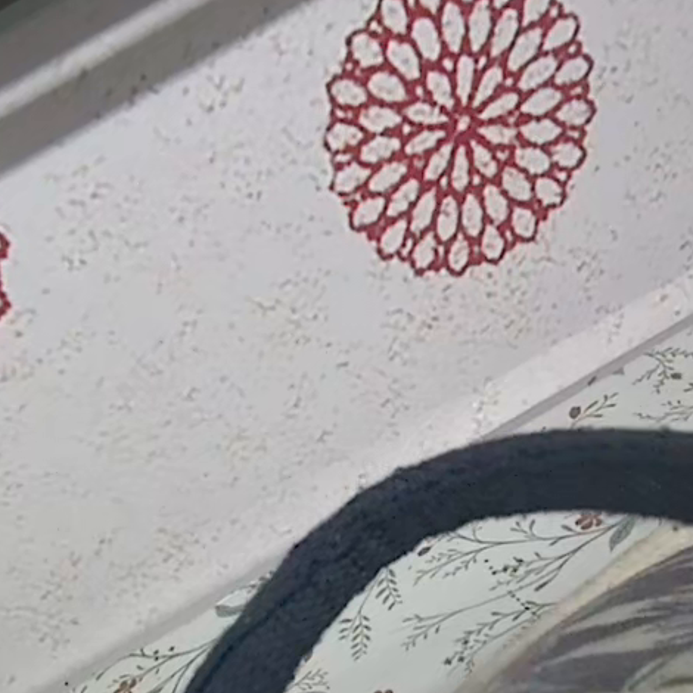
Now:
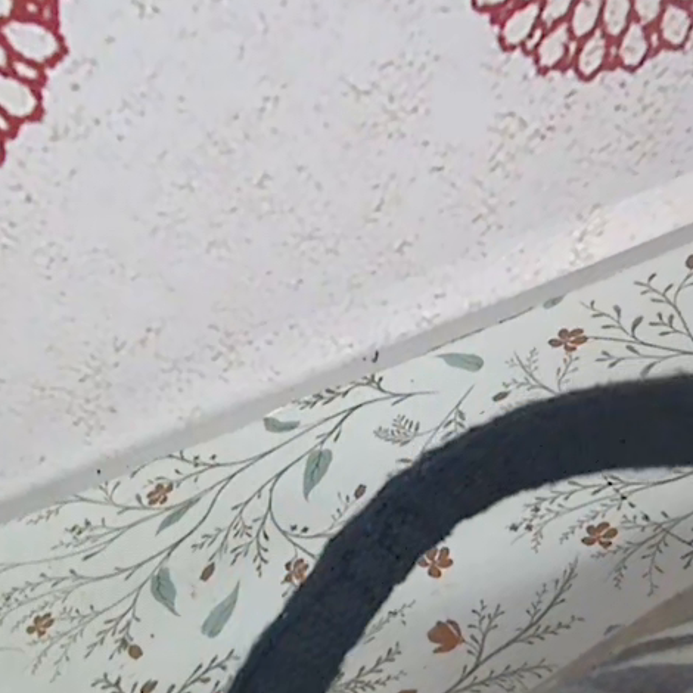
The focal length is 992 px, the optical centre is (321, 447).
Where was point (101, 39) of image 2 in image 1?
[37, 291]
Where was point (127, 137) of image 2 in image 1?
[67, 372]
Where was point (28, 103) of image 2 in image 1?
out of view
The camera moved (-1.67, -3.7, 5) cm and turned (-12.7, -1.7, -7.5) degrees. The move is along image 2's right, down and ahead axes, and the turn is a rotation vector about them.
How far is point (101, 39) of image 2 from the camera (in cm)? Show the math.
Same point in image 1: (37, 291)
Lens distortion: small, but non-square pixels can throw off triangulation
Depth ≈ 47.1 cm
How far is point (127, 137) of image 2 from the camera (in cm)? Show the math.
Same point in image 1: (67, 372)
Lens distortion: small, but non-square pixels can throw off triangulation
Depth ≈ 50.3 cm
